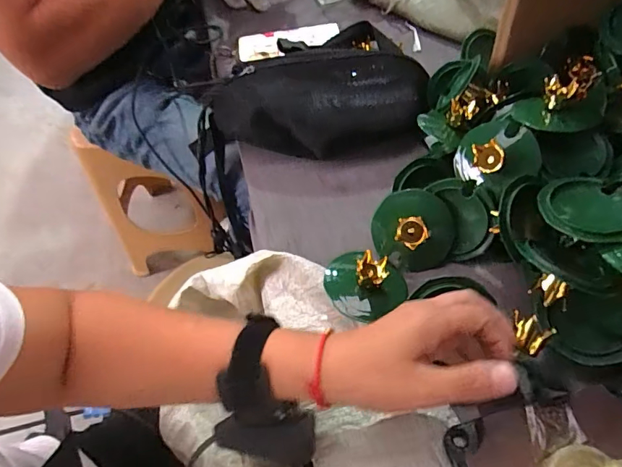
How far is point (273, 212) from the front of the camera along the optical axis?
509 mm

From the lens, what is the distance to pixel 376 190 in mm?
503

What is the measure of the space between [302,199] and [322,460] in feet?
0.85

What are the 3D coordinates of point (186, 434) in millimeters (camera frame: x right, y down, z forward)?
(-109, 176, 421)

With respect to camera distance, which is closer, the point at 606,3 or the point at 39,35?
the point at 606,3

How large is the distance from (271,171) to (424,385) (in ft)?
1.06

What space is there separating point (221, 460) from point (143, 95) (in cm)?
62.0

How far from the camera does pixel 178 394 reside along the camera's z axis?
0.34 metres

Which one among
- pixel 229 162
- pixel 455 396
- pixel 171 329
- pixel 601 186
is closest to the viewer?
pixel 455 396

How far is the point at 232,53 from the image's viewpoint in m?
0.69

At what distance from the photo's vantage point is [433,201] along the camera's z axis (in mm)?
432

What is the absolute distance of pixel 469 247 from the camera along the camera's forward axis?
1.397ft

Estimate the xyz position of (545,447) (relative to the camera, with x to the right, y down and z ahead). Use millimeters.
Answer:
(158, 142, 311)

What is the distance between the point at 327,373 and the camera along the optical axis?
0.972 ft

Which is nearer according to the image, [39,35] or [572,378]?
[572,378]

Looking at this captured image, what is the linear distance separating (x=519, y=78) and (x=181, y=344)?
1.475 ft

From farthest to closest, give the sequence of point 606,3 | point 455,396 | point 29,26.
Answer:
point 29,26, point 606,3, point 455,396

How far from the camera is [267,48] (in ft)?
2.25

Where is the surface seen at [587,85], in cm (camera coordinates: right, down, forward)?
(31.7, -17.1, 49.6)

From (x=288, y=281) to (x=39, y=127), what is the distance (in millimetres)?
1805

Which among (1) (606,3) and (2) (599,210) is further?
(1) (606,3)

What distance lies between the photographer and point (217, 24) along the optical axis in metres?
0.77

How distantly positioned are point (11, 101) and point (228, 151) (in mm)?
1694
